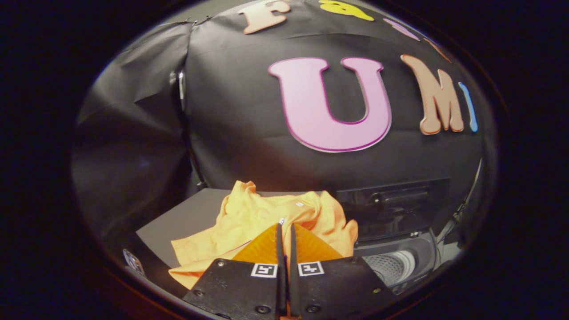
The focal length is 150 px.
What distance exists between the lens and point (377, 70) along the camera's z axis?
309 mm
